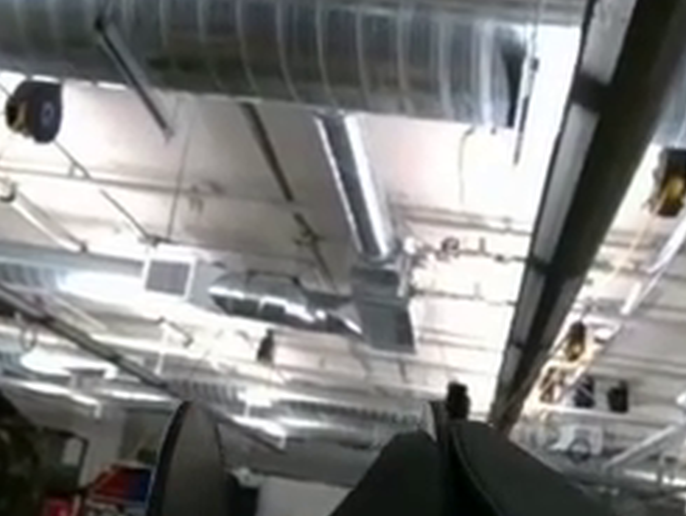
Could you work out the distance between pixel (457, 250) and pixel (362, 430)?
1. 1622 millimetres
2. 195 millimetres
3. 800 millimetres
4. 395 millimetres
1.
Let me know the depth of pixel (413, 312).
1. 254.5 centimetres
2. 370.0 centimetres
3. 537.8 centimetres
3.
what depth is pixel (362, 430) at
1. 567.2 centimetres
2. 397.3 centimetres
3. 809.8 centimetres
1.
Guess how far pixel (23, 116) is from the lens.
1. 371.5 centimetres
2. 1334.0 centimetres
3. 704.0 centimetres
1.
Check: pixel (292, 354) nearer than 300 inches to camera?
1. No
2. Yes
2.
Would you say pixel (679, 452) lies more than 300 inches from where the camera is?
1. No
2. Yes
1.
